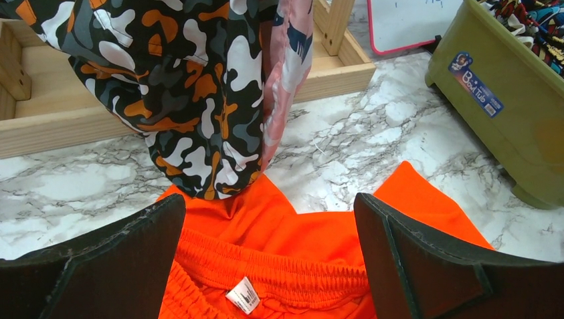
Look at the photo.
> Is the distance from the camera to the olive-green plastic tub at pixel (527, 140) greater than the distance to the point at (409, 260)?
yes
> The white tag at pixel (243, 295) and the blue sticker at pixel (475, 85): how much farther off is the second one, in centimetres? Leave out the unit.
15.7
> How much distance separates the camera from the point at (203, 95), in centimetres? Leave out the unit.
31.8
> How far back from the lens is the bright orange shorts at pixel (300, 233), in centimetres? Leave out the unit.
33.4
> Okay, the point at (220, 87) versus the point at (257, 87): which one's closer to the camera?
point at (257, 87)
> Could you figure out which of the point at (279, 132) and the point at (526, 87) is farther away?
point at (526, 87)
